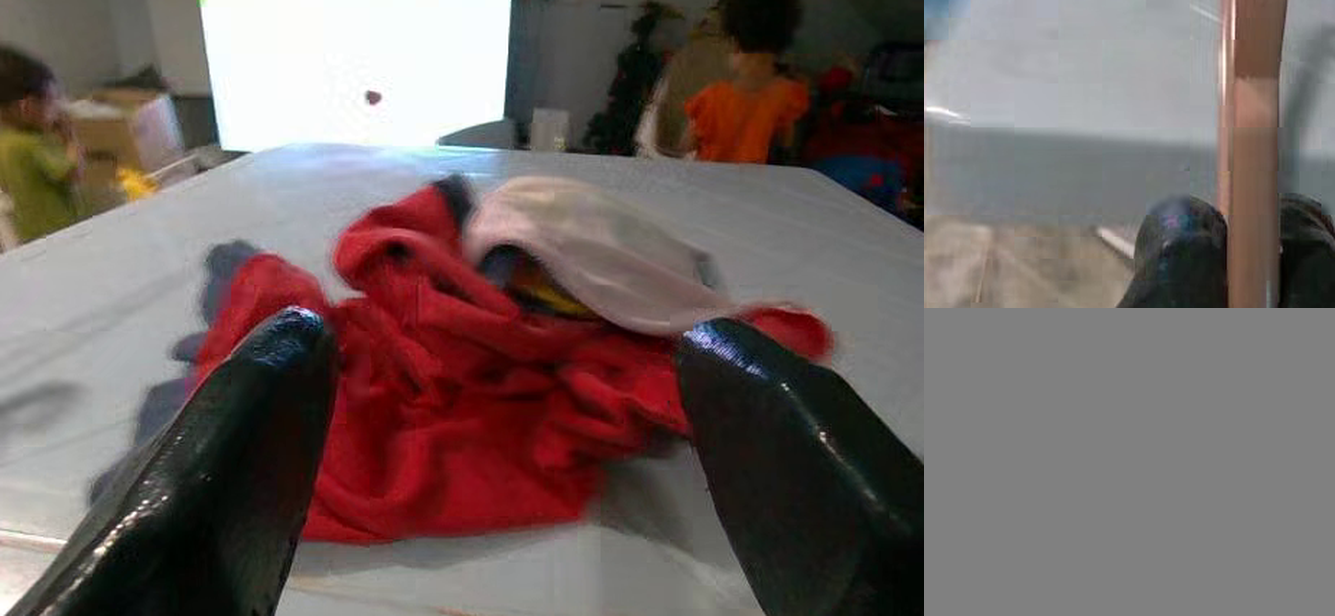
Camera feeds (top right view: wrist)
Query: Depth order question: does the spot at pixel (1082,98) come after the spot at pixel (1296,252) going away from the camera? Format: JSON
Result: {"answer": true}
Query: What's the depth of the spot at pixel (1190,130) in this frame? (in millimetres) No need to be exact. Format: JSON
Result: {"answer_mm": 166}
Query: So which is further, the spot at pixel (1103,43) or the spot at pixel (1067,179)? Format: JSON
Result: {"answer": "spot at pixel (1103,43)"}
